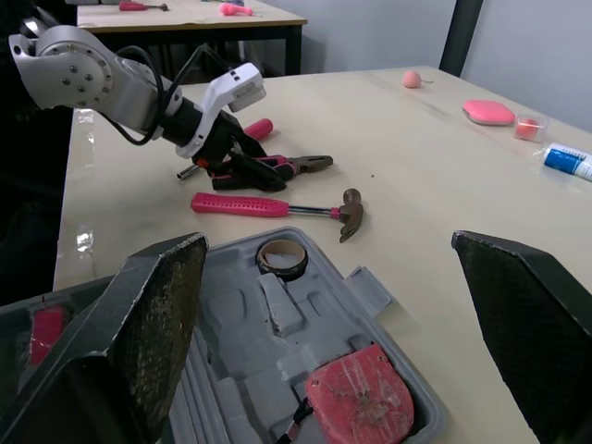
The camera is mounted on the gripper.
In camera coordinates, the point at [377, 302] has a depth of 28 cm.
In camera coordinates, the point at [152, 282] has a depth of 7 cm.
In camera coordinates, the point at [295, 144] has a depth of 52 cm.
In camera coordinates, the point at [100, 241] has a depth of 35 cm.
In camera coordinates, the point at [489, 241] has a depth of 9 cm.
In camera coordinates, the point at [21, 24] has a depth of 32 cm.
